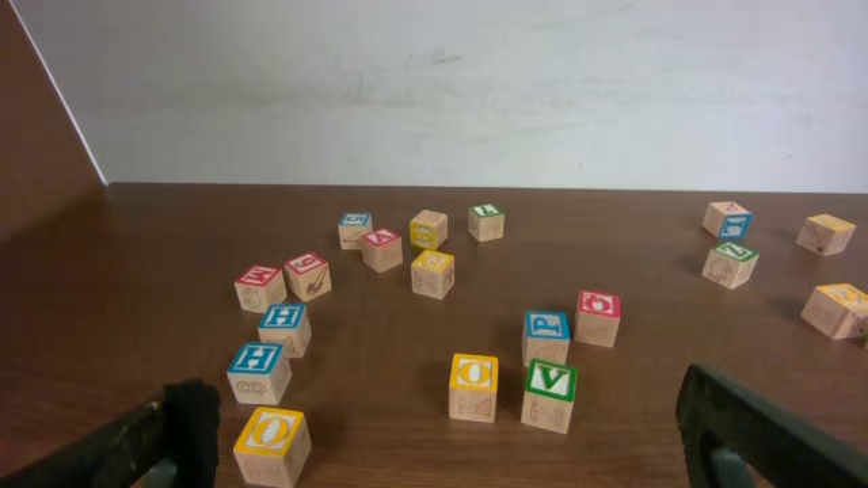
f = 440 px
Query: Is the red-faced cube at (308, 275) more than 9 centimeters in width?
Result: No.
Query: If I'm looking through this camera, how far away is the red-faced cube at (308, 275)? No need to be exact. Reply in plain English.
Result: Judging by eye, the red-faced cube at (308, 275) is 40 centimeters from the camera.
